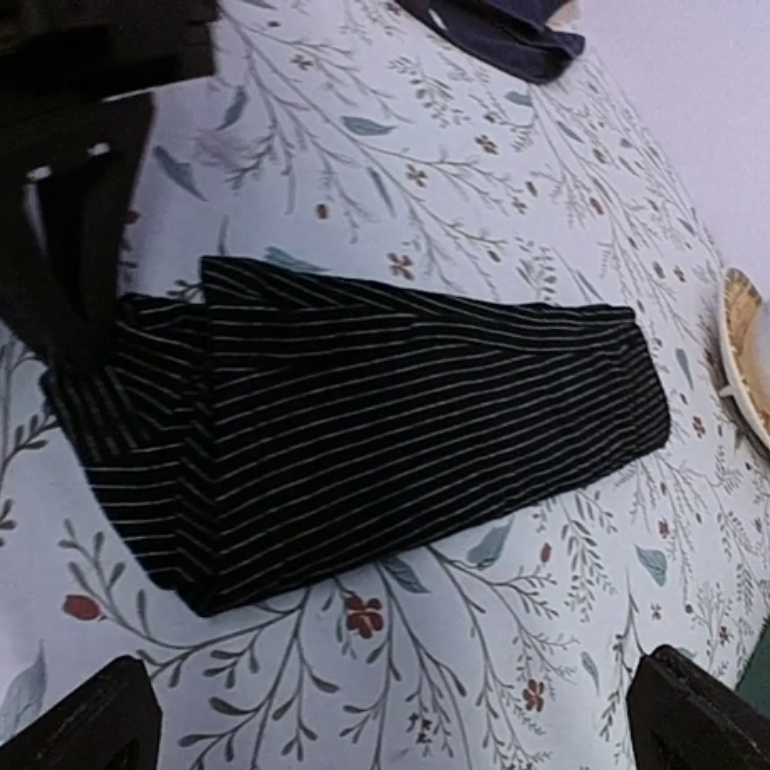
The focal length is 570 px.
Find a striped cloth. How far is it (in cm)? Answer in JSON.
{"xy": [296, 428], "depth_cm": 17.8}
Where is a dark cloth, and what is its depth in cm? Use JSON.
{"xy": [509, 34], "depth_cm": 39.8}
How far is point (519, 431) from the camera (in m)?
0.227
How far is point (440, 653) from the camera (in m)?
0.194
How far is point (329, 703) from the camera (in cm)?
16.6
